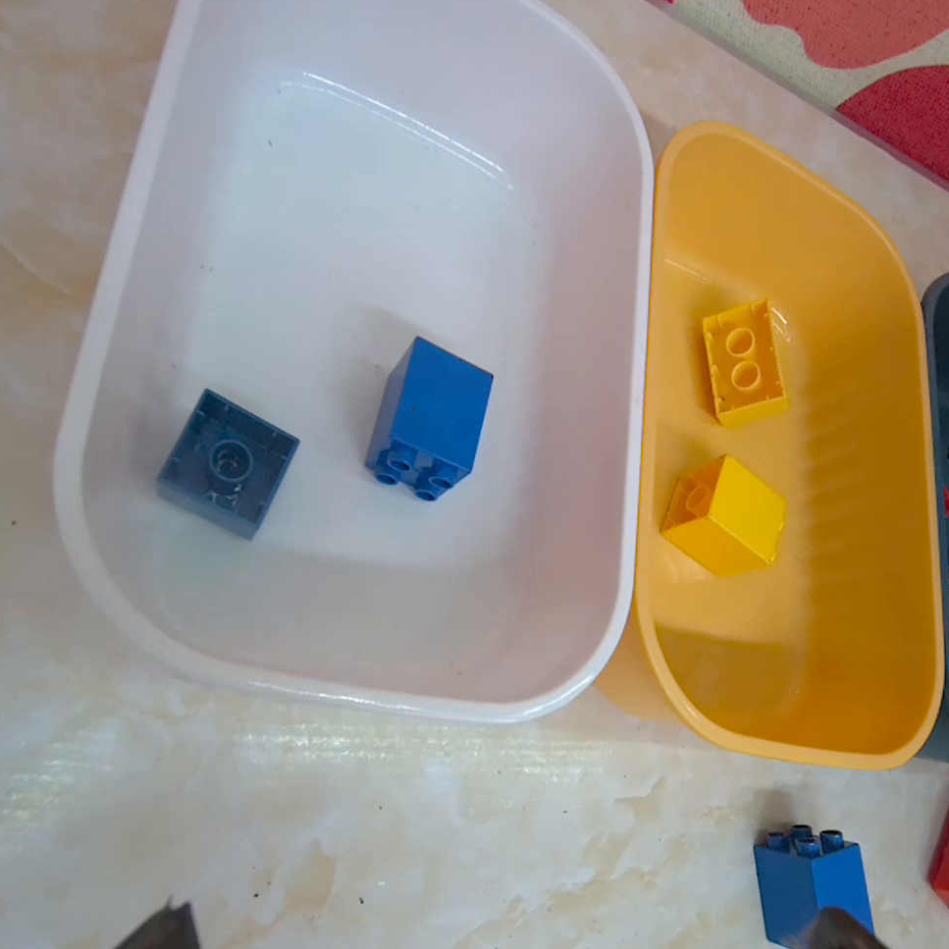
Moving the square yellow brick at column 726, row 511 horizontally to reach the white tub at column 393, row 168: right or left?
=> left
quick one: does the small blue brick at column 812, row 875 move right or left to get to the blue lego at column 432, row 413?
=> left
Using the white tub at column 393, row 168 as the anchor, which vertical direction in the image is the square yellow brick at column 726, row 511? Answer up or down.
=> down
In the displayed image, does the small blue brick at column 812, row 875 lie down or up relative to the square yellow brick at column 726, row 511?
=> down
